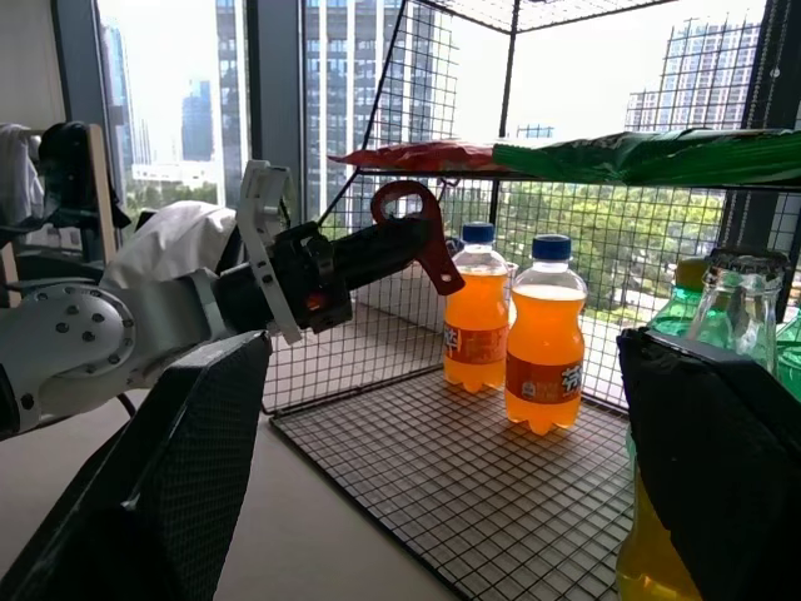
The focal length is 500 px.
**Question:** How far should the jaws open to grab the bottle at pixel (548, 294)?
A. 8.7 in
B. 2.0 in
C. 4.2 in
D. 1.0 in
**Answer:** B

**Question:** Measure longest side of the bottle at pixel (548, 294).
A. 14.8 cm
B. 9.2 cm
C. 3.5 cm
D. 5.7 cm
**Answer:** A

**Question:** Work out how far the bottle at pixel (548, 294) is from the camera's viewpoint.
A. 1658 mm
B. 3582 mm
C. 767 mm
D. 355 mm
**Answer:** D

